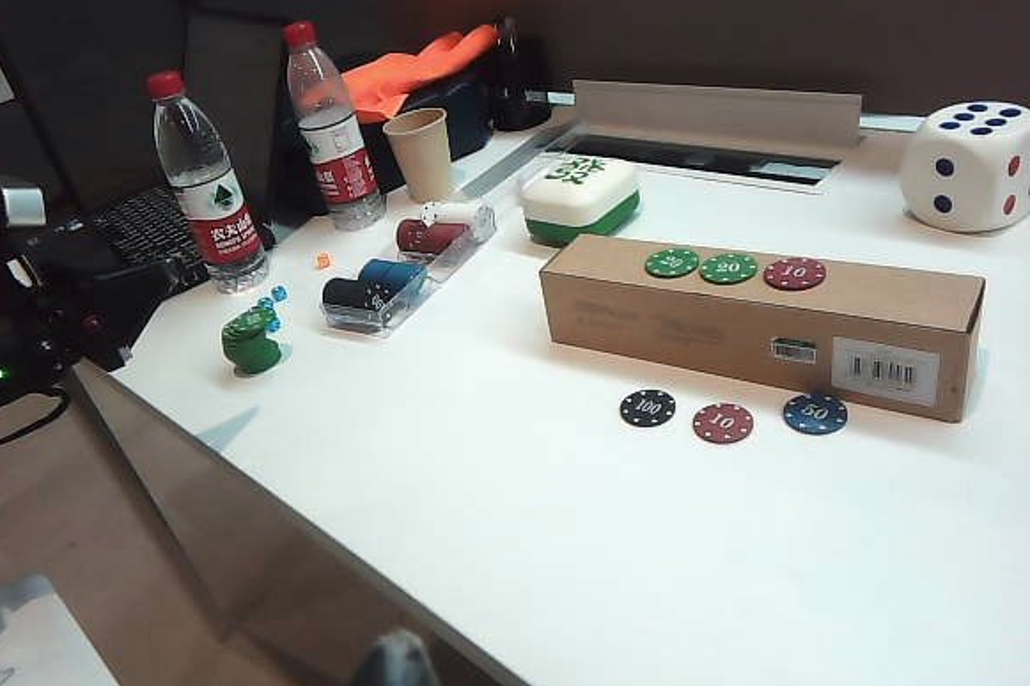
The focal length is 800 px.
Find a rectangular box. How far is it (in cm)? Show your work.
Position in the image: (881, 335)
Edges: (542, 289), (974, 350)
Span in the image = √((974 − 542)² + (350 − 289)²) = 436 px
Actual span ≈ 29.1 cm
Distance = focal length × actual span ÷ span in the image = 800 × 29.1 ÷ 436 = 53.4 cm
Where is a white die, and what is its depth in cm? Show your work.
Position in the image: (965, 169)
Edges: (965, 103), (965, 231)
Span in the image = 231 − 103 = 128 px
Actual span ≈ 10.6 cm
Distance = focal length × actual span ÷ span in the image = 800 × 10.6 ÷ 128 = 66.2 cm
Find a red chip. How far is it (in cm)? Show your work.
Position in the image: (720, 424)
Edges: (694, 422), (752, 422)
Span in the image = 752 − 694 = 58 px
Actual span ≈ 3.7 cm
Distance = focal length × actual span ÷ span in the image = 800 × 3.7 ÷ 58 = 51.0 cm
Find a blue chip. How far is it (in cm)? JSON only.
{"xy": [814, 412], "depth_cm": 52.7}
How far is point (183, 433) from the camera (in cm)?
68.8
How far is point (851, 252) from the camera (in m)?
0.67
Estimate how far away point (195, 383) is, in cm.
73.4
